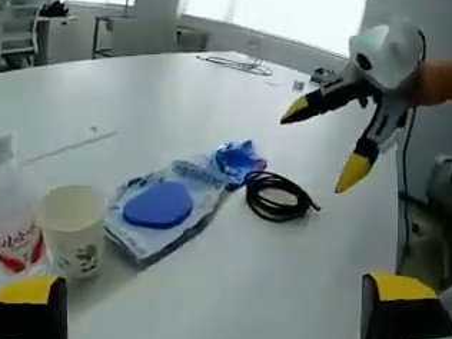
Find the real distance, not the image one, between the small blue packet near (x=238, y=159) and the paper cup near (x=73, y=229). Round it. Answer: From the small blue packet to the paper cup it is 37 centimeters.
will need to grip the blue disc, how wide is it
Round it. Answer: The true width of the blue disc is 9 centimeters.
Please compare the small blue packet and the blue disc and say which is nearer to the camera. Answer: Of the small blue packet and the blue disc, the camera is closer to the blue disc.
